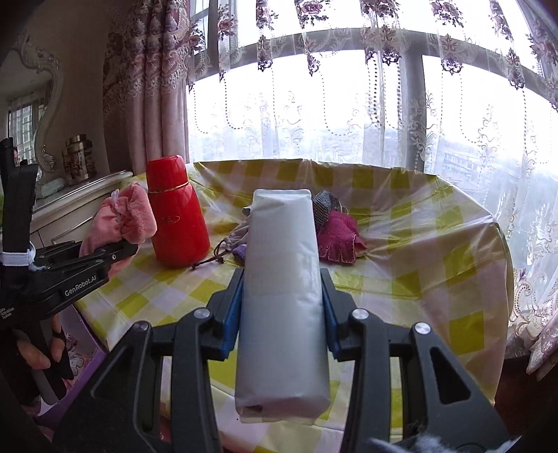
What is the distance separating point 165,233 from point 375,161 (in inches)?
22.21

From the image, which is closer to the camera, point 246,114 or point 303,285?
point 303,285

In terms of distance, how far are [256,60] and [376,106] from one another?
1.365ft

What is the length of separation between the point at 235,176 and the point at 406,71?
24.73 inches

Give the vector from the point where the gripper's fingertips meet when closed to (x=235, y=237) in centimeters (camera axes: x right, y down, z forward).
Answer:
(-10.9, 1.3, 36.5)

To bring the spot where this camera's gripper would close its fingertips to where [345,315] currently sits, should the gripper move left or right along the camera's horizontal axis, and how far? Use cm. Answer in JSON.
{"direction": "right", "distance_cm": 2.4}

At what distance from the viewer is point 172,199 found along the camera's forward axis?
382mm

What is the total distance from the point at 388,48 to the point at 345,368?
697 mm

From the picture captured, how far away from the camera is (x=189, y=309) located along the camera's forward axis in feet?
1.02

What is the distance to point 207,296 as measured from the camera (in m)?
0.34

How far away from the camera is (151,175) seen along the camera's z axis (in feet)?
1.23

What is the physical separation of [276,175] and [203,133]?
378mm

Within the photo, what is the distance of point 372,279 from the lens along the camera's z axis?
1.197 ft

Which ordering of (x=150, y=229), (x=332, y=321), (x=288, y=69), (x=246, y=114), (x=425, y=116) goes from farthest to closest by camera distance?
(x=246, y=114), (x=288, y=69), (x=425, y=116), (x=150, y=229), (x=332, y=321)

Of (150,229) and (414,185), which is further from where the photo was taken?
(414,185)

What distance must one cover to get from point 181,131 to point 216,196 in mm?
277

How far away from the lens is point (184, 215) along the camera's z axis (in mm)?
398

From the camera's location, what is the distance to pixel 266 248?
110 mm

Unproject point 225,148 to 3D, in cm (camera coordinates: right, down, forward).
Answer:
(-20.6, -24.8, 73.6)

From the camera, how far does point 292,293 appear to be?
9.2cm

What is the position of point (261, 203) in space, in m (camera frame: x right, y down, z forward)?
(-0.013, -0.008, 0.131)

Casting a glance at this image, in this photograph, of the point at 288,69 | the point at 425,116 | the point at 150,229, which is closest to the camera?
the point at 150,229

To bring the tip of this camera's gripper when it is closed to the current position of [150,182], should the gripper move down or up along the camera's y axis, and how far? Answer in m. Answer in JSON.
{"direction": "up", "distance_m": 0.108}

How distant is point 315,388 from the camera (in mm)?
62

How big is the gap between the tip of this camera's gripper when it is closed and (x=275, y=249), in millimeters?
28

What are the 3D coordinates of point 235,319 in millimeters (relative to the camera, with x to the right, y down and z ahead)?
(-20, 44, 84)
